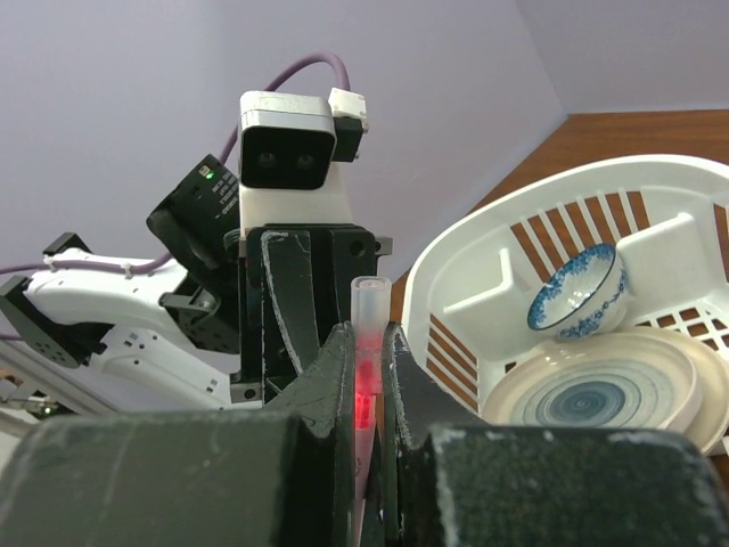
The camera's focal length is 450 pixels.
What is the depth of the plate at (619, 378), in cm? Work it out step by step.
Actual span: about 18.2 cm
Edge pixels: (505, 377), (699, 383)
Apparent span = sqrt((699 - 505)^2 + (383 - 377)^2) = 194 px
Depth = focal length * actual span / apparent span = 450 * 18.2 / 194 = 42.2 cm
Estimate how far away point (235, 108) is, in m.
0.710
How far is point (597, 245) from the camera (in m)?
0.480
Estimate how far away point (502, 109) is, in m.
0.881
